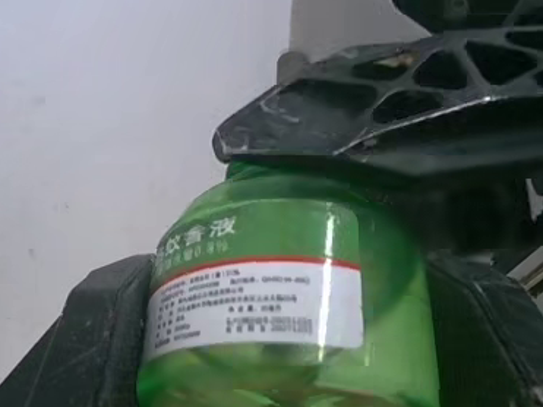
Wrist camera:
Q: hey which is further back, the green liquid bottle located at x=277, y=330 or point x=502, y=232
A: Point x=502, y=232
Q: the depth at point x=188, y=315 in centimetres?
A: 7.2 centimetres
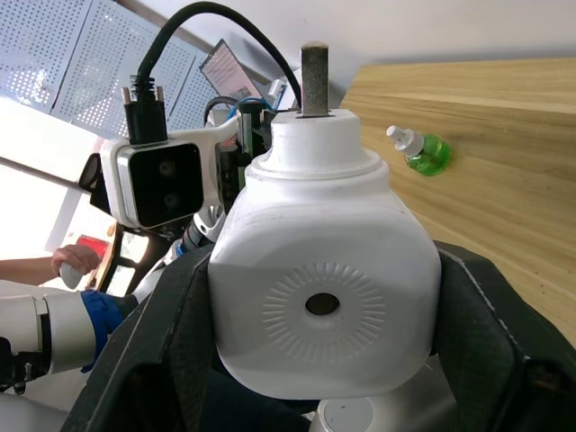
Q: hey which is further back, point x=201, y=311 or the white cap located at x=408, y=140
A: The white cap located at x=408, y=140
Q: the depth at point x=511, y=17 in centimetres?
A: 34.3 centimetres
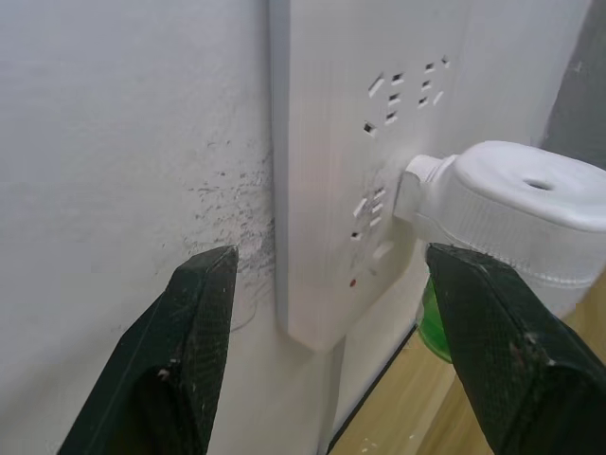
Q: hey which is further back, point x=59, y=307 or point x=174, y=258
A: Point x=174, y=258
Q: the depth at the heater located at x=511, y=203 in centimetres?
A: 11.1 centimetres
